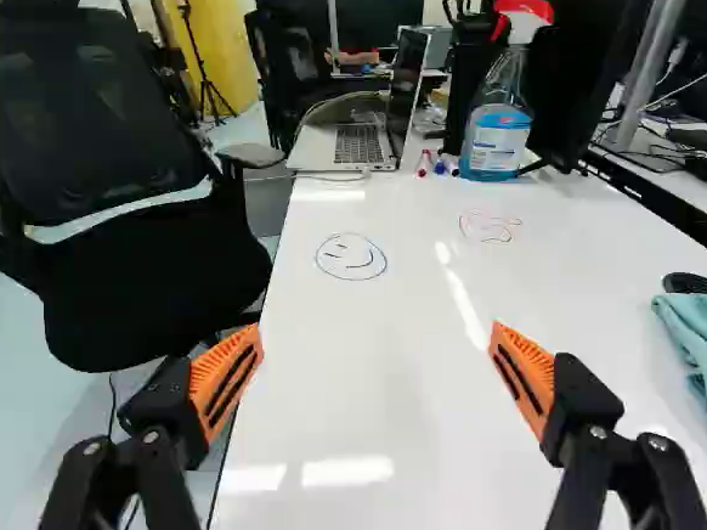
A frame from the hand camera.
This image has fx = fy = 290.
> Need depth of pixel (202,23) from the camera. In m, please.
3.23 meters
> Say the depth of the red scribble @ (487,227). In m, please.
0.42 meters
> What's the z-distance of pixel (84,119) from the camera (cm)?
65 centimeters
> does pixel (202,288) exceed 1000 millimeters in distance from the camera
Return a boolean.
False
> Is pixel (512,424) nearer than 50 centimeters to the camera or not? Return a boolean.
True
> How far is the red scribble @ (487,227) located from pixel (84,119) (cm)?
85 centimeters
